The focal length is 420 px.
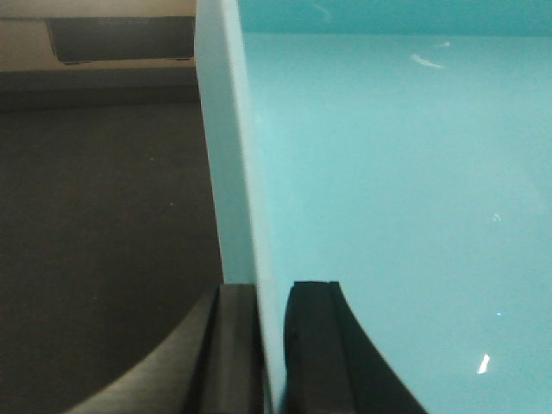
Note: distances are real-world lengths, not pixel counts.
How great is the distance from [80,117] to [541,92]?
0.778 m

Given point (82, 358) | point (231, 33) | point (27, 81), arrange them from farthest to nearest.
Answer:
point (27, 81), point (82, 358), point (231, 33)

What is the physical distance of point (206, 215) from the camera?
0.679 metres

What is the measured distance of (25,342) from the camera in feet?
1.601

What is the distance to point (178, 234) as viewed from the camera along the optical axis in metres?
0.642

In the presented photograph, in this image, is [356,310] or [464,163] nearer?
[356,310]

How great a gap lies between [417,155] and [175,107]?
0.711 meters

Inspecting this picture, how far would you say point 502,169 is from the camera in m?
0.246

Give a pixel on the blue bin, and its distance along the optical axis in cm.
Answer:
[397, 198], 22.5 cm

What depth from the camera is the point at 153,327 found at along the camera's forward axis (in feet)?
1.707

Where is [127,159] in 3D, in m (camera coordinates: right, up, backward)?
(-0.250, 0.053, -0.771)

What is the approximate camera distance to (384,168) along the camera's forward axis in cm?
22.8

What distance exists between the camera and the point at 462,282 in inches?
8.67

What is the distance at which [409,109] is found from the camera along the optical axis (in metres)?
0.241

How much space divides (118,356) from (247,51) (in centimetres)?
40.0

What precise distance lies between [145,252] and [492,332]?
0.488 m

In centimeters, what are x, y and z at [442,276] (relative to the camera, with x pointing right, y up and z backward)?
(9.0, -4.4, -21.8)

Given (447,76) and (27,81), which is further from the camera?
(27,81)
